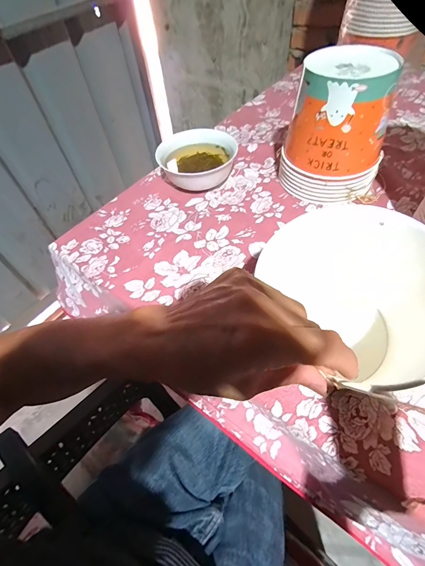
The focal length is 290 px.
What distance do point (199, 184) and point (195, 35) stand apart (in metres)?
0.831

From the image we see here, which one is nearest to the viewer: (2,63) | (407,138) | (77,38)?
(407,138)

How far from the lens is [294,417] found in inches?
12.42

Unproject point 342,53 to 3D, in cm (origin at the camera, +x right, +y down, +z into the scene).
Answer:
(19.5, -34.3, 43.8)

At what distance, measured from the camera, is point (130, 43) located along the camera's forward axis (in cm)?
109.8

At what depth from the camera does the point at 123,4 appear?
3.282ft

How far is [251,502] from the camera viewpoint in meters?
0.431

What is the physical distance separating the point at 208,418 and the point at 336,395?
0.653 feet

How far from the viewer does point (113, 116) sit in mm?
1255

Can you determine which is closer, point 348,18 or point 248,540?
point 248,540

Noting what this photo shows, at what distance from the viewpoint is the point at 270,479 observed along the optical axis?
0.461 meters

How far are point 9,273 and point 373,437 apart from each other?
4.787 feet

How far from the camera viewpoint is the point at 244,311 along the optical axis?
0.579 ft

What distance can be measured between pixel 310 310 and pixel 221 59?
1030mm

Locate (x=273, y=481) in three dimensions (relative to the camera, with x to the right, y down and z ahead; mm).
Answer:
(97, 314, 463)

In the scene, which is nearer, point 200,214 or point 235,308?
point 235,308

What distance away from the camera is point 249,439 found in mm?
421

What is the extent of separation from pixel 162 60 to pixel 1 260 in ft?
3.342

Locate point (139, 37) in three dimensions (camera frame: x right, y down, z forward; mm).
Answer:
(-273, -918, 1095)

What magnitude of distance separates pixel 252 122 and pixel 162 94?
2.647ft

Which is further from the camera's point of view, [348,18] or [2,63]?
[2,63]

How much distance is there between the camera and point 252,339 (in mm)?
167

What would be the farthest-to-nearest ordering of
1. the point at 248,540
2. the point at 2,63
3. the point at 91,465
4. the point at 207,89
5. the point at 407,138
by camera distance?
1. the point at 207,89
2. the point at 2,63
3. the point at 407,138
4. the point at 91,465
5. the point at 248,540
